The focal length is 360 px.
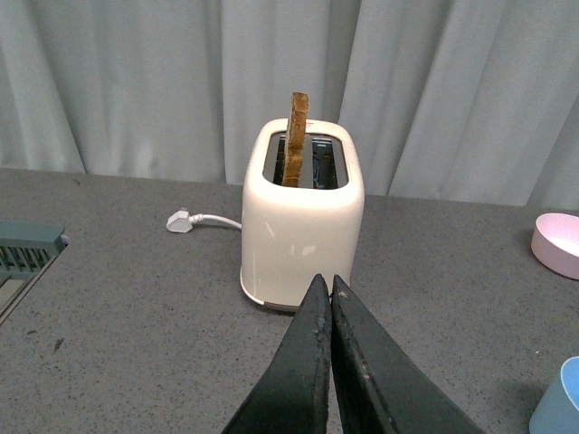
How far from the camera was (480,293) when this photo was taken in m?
0.487

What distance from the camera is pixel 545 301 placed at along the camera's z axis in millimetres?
481

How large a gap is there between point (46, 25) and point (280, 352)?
0.691 meters

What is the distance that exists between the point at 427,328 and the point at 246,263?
0.757ft

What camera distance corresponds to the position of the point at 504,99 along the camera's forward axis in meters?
0.567

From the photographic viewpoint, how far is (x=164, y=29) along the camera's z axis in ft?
1.772

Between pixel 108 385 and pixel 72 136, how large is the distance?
49.1 cm

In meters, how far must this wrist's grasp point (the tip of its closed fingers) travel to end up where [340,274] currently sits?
0.309

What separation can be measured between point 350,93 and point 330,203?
0.290 meters

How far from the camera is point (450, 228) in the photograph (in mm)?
610

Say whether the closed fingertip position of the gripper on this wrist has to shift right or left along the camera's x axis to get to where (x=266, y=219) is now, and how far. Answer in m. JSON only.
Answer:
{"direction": "left", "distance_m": 0.033}

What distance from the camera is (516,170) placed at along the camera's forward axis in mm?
636

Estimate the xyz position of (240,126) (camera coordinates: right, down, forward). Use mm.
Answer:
(-84, -167, 624)

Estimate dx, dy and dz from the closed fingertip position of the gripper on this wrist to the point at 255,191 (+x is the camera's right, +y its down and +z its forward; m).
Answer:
(-0.044, -0.050, 0.260)

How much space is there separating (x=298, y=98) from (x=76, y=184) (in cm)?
49.9

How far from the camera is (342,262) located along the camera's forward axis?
1.294ft

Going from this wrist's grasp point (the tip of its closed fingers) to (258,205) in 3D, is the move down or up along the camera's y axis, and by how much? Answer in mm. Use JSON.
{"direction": "up", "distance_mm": 35}

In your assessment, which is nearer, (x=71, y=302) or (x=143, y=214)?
(x=71, y=302)

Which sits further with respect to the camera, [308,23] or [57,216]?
[57,216]

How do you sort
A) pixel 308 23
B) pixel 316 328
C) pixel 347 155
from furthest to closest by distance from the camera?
pixel 308 23
pixel 347 155
pixel 316 328

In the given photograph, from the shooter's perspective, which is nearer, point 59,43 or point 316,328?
point 316,328

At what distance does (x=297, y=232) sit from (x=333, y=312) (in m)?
0.279

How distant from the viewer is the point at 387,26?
0.514m

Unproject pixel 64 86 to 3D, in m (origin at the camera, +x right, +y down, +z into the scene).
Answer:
(-0.382, -0.232, 0.609)

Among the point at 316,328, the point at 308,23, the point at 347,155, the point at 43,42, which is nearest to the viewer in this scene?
the point at 316,328

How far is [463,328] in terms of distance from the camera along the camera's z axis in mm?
436

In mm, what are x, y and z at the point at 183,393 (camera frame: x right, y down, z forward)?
(-103, 167, 350)
